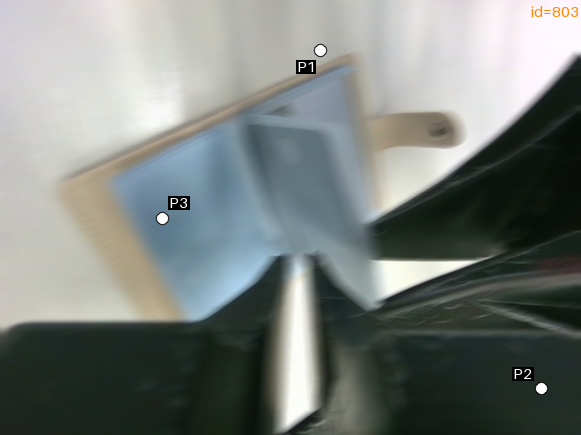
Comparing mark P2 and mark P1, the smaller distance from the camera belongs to mark P2.
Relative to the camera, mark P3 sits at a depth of 15 centimetres.
